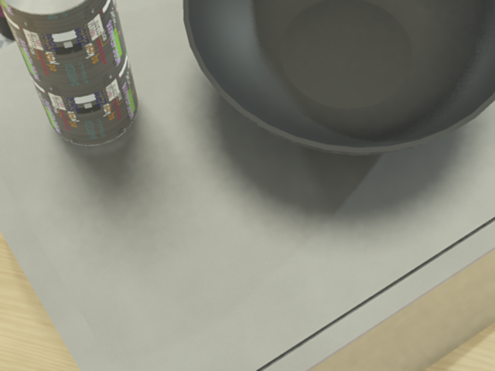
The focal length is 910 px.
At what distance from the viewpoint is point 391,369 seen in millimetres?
645

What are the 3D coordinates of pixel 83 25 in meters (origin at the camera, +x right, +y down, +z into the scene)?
(-0.076, -0.075, 0.423)

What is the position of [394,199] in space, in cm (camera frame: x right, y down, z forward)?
(8.2, 0.8, 50.9)

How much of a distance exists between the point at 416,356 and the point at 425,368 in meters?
0.102

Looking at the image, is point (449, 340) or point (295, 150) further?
point (449, 340)

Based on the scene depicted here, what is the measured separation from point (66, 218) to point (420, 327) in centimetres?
22.8

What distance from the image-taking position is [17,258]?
1.625 feet

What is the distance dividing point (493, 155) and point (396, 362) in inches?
7.24

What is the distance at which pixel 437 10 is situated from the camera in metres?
0.550

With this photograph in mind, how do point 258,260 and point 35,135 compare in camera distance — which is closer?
point 258,260

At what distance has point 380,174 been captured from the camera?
516 millimetres

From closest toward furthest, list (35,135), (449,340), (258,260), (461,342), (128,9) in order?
1. (258,260)
2. (35,135)
3. (128,9)
4. (449,340)
5. (461,342)

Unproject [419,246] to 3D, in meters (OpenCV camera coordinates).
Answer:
(0.094, 0.033, 0.497)

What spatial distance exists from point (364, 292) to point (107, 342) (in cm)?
13.8

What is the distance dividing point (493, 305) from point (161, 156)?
0.309 metres

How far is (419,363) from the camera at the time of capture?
2.341ft

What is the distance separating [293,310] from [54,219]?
14.2 centimetres

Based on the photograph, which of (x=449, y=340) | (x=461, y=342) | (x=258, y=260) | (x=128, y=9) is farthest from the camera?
(x=461, y=342)

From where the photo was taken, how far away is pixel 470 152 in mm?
521

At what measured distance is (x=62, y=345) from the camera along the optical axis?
78.4 centimetres

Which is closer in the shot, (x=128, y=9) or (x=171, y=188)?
(x=171, y=188)

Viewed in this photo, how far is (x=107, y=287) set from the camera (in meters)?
0.488

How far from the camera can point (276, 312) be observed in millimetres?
481
